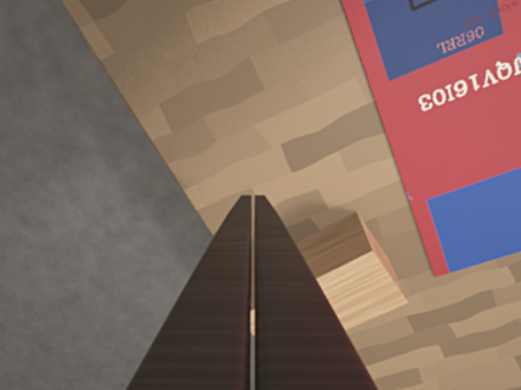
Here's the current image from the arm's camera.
how far to the block from the fingertips
Answer in m. Round it. Reply in plain English.
Close to 0.13 m.
Tell me how much farther the gripper must advance to line up with the point at (215, 226). Answer in m. Round it. Reply in plain English.
Roughly 0.12 m.
need to line up on the point at (396, 333), how much each way
Answer in m. Round it. Reply in plain English.
Needs 0.11 m right and 0.18 m down to point at the point at (396, 333).
how far ahead of the gripper tips is the point at (396, 333) along its axis
Answer in m. Round it. Reply in plain English.
That'd be 0.12 m.
From where this photo was taken, how far away is the point at (445, 312) in m? Round it. Reply in plain English.
The camera is 0.28 m from the point at (445, 312).
camera view, up or down, to get the fingers pointed at the point at (215, 226)
Reply in plain English.
Shift down, then it points at the point at (215, 226).
Tell me whether the point at (445, 312) is left or right of the end effector. Reply in plain English.
Right!
